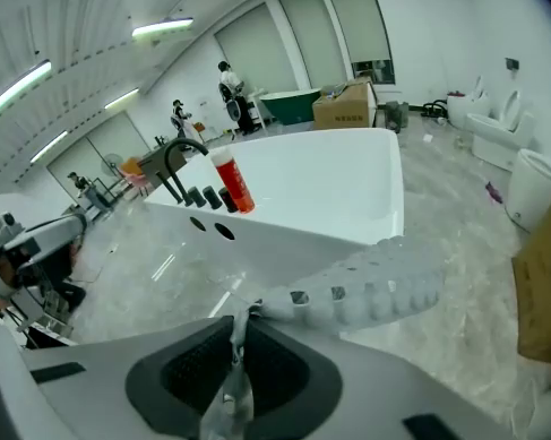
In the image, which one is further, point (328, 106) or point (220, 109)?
point (220, 109)

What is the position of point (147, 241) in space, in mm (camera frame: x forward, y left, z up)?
(1694, 1533, -250)

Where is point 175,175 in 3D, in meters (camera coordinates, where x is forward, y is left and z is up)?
(0.636, 0.414, 0.195)

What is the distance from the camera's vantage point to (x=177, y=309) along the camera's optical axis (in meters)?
0.978

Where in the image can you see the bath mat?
(377, 283)

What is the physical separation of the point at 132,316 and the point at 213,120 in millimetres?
5140

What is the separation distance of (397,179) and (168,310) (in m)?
1.461

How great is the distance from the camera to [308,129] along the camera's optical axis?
9.389ft

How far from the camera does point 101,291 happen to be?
1.216 m

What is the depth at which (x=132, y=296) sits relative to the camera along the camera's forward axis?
110.8 cm

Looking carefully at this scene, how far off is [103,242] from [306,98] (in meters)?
4.472

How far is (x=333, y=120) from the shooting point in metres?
2.205

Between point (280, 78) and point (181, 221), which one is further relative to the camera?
point (280, 78)

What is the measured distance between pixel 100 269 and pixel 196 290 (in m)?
1.876

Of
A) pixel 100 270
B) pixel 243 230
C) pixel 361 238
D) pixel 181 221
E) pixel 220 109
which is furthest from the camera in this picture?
pixel 220 109

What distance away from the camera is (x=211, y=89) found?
3.767m

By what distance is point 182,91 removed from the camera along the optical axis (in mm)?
3925

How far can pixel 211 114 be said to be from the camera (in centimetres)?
430.7
